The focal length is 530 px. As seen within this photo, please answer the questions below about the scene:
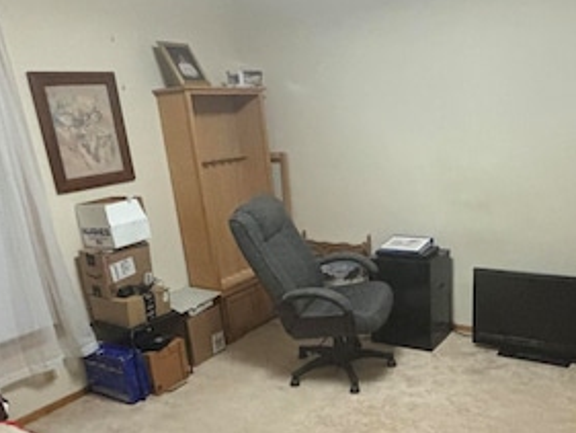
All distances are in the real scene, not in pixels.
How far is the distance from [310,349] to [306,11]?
7.36ft

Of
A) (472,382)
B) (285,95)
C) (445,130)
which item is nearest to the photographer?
(472,382)

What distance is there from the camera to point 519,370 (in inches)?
112

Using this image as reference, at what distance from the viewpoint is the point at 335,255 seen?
3.40 m

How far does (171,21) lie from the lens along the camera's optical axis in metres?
3.74

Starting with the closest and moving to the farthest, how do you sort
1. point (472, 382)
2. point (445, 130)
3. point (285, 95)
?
point (472, 382)
point (445, 130)
point (285, 95)

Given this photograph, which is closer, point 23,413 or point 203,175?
point 23,413

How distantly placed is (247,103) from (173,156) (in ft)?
2.39

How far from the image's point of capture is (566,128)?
297 centimetres

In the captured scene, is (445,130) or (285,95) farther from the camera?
(285,95)

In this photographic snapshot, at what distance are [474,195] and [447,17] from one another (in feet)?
3.44

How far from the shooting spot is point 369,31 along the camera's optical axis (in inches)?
141

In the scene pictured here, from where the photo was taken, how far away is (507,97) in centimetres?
315

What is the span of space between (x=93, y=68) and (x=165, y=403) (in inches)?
75.0

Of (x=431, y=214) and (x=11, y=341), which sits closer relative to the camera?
(x=11, y=341)

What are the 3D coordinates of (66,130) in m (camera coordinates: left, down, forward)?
(1.16, -0.42, 3.16)

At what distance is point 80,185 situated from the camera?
10.5 feet

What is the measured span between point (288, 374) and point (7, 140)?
1.87 metres

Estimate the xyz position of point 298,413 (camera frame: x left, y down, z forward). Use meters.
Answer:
(-0.06, 1.04, 2.65)

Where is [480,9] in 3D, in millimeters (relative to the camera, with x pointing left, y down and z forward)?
(-1123, -1144, 3170)

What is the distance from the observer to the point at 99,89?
10.9 feet

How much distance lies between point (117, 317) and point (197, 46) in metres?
1.92

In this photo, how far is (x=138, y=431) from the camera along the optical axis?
104 inches
